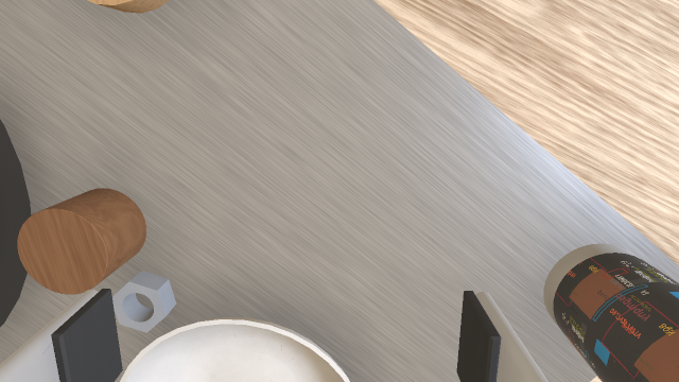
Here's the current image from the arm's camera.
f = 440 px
> What distance is the cylinder seen at column 81, row 240 from the camera at?
23.8 cm
> Work out whether the nut seen at column 136, row 310 or the spot at pixel column 668, row 108 is the more distant one.
the nut seen at column 136, row 310
> Quick one: depth of the spot at pixel column 396, row 38?
24.7 cm
